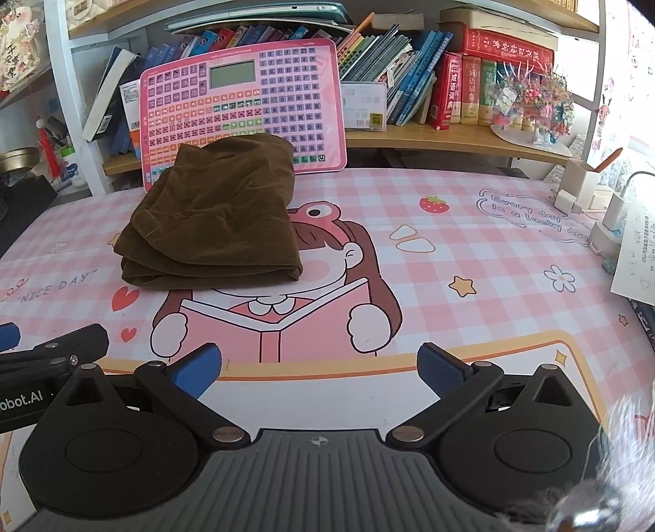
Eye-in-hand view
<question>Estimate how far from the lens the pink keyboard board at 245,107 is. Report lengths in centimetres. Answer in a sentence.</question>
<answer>The z-distance from the camera to the pink keyboard board at 245,107 is 38.8 centimetres.</answer>
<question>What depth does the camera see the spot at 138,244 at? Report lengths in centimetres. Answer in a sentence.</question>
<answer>The range from the camera to the spot at 138,244 is 24.0 centimetres.</answer>
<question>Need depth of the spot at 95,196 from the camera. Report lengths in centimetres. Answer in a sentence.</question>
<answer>The spot at 95,196 has a depth from the camera of 45.7 centimetres.</answer>
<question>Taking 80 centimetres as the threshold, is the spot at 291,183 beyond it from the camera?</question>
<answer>Nope</answer>
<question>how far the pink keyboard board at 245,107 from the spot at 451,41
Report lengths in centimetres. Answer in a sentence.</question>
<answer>The real-world distance between the pink keyboard board at 245,107 and the spot at 451,41 is approximately 38.9 centimetres.</answer>
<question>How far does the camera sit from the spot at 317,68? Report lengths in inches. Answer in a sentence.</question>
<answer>The spot at 317,68 appears at a camera distance of 14.8 inches.</answer>
